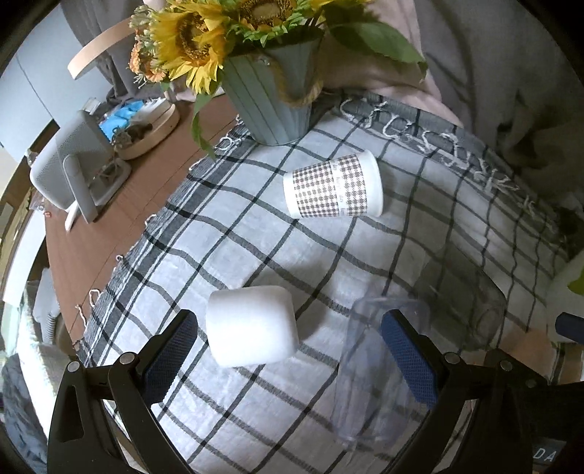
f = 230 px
Looking at this photo, what's the depth of the spot at pixel column 342, row 281?
A. 6 inches
B. 9 inches
=> B. 9 inches
In this picture, how far from the camera is the spot at pixel column 297, row 135?
A. 12 inches
B. 6 inches
C. 26 inches
=> A. 12 inches
I need the actual distance from the spot at pixel column 249, row 98 to the spot at pixel column 342, row 281, not the on-screen one.
A. 5 inches
B. 2 inches
C. 9 inches
D. 19 inches
=> C. 9 inches
How far does the spot at pixel column 399, row 100 lie from the point of view of this shot?
A. 20 inches
B. 6 inches
C. 11 inches
=> C. 11 inches
the depth at the spot at pixel column 249, row 98?
A. 18 inches
B. 9 inches
=> B. 9 inches
I need the actual distance from the spot at pixel column 297, row 135 to the spot at pixel column 291, row 289, not the on-screen one.
A. 4 inches
B. 9 inches
=> B. 9 inches
